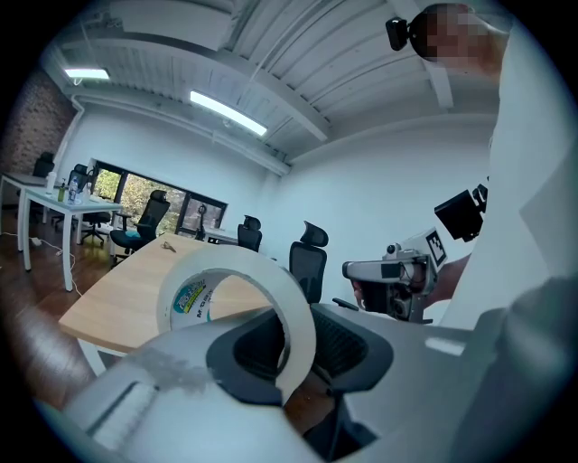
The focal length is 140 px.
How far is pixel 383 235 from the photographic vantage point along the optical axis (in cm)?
106.8

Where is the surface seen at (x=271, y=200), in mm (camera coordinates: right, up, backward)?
(-444, 742, -2882)

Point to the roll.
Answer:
(287, 292)

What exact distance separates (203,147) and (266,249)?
8.544 feet

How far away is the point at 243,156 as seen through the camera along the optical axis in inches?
112.50

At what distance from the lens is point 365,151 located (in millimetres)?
1396

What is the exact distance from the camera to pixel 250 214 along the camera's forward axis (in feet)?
10.370

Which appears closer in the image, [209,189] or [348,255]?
[348,255]

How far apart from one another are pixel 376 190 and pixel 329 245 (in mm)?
764

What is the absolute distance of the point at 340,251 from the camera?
1.354 m

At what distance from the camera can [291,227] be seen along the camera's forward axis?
2.095 metres

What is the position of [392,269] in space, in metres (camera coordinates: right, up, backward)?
(0.132, -0.046, -0.153)

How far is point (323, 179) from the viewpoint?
183.0 cm

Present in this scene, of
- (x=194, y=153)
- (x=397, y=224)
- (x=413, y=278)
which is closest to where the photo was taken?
(x=413, y=278)

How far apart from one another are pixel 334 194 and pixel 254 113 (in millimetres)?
1994

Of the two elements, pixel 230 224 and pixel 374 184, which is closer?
pixel 374 184

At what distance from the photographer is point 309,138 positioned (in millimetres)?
2191

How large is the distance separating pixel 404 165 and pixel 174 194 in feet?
12.520
